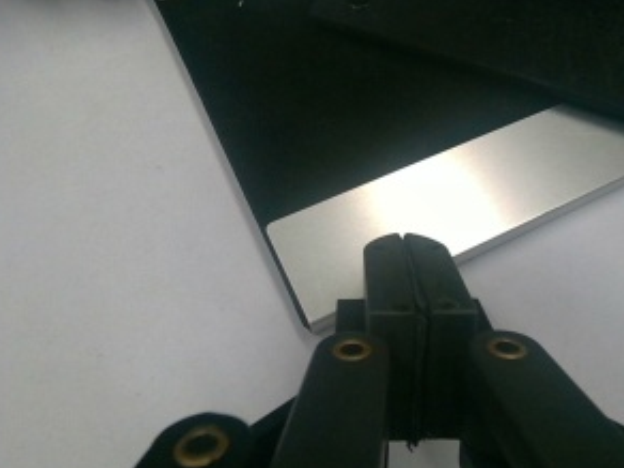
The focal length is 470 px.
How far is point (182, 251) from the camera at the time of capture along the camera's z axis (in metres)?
0.123

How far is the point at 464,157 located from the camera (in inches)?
5.10

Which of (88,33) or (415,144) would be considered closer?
(415,144)

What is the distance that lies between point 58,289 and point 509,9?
6.39 inches

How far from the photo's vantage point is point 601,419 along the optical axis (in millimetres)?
50

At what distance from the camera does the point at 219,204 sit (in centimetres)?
12.9

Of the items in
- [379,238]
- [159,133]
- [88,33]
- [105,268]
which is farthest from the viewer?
[88,33]

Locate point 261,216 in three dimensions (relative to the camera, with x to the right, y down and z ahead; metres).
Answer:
(-0.013, -0.004, 0.125)

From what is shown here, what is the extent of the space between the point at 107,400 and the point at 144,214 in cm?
4.8

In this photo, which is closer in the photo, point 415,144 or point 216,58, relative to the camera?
point 415,144

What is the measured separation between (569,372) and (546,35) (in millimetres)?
110

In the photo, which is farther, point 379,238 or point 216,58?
point 216,58

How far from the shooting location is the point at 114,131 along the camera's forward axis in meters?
0.144

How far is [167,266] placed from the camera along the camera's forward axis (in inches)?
4.77

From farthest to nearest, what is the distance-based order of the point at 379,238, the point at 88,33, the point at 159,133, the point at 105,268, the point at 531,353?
the point at 88,33 → the point at 159,133 → the point at 105,268 → the point at 379,238 → the point at 531,353

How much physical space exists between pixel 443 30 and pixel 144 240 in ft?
0.375

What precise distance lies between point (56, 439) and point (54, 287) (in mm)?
36

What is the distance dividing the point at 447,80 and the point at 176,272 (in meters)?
0.099

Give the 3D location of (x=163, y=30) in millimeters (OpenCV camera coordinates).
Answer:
(-50, -70, 166)

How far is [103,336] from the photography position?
114 millimetres

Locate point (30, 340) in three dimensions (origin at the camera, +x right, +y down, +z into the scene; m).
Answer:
(-0.065, 0.025, 0.115)

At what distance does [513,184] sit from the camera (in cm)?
12.4

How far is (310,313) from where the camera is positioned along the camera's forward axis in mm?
110
